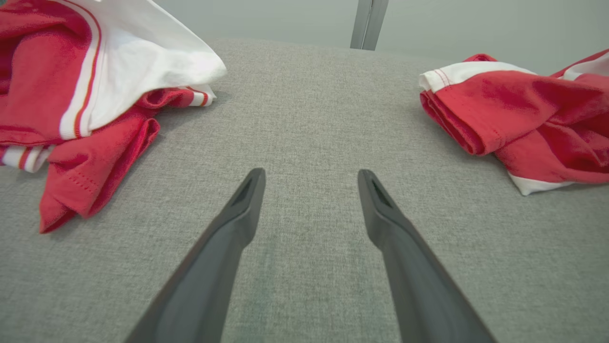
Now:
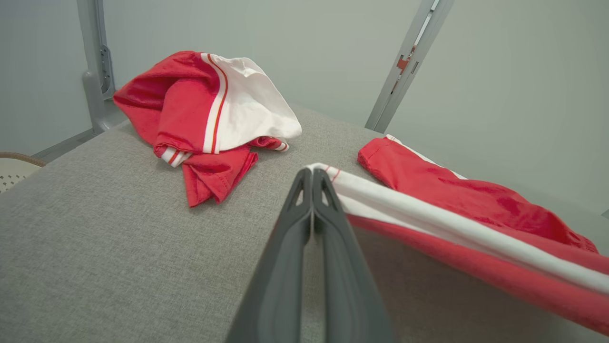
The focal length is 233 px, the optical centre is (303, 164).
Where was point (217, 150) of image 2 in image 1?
[85, 131]
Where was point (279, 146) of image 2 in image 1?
[195, 100]
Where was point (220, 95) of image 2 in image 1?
[93, 45]
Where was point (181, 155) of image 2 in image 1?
[36, 152]
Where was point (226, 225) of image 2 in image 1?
[104, 247]
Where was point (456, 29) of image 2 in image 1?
out of view
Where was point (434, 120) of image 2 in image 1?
[434, 20]
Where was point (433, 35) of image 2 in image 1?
out of view
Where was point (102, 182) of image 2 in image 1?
out of view
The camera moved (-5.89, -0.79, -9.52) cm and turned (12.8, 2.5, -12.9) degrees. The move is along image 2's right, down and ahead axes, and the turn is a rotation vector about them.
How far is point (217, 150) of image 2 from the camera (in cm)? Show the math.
In image 1: (85, 131)
Lens distortion: too large to triangulate
Depth ≈ 24.5 cm
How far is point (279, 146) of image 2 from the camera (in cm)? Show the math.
In image 1: (195, 100)
Lens distortion: small
With the camera's turn undone = (195, 100) rotated by (-12.8, -2.5, 12.9) degrees = (199, 130)
Disparity in x = 199 - 279 = -80 px
Pixels from centre = 199 - 303 = -104 px
Depth = (focal length · move right - pixels from centre · move ahead) / disparity = (233 · (-5.89) - (-104) · (-9.52)) / (-80) = (-1372.37 - 990.08) / (-80) = -2362.45 / (-80) = 29.5 cm
